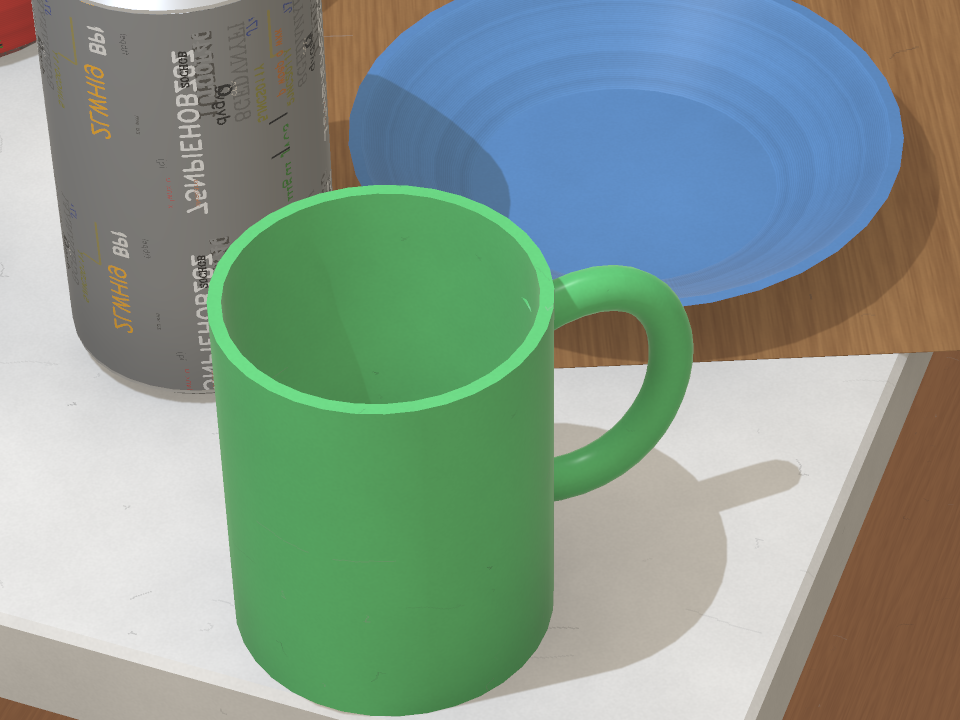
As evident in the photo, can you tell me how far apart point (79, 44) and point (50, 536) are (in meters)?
0.117

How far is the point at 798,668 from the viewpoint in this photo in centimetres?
76.4

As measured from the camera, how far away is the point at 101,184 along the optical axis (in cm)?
75.9

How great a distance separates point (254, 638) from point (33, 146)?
19.8 cm

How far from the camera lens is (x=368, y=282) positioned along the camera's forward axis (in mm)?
731

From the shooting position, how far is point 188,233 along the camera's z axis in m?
0.762

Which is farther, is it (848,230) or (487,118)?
(487,118)

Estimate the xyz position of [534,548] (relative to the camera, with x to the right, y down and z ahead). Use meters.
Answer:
(0.012, 0.041, 0.716)

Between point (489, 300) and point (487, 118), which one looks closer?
point (489, 300)

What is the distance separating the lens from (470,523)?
69.1 cm

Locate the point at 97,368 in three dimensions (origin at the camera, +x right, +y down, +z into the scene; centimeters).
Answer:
(-9.4, 0.2, 80.9)

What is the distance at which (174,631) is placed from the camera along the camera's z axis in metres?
0.744

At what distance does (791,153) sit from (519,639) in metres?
0.187

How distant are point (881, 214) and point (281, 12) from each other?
0.191 meters

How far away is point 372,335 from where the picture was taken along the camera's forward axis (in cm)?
74.2

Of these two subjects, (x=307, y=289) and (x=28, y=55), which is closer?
(x=307, y=289)

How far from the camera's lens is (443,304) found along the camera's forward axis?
733mm
